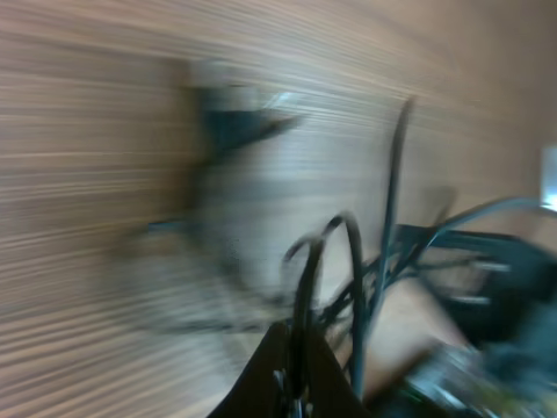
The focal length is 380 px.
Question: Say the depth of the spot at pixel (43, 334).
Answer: 182 mm

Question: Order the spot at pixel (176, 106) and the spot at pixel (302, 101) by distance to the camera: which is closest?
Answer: the spot at pixel (176, 106)

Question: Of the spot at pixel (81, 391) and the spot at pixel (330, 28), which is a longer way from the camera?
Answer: the spot at pixel (330, 28)

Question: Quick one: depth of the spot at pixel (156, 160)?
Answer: 194 mm

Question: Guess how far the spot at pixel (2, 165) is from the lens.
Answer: 153 mm

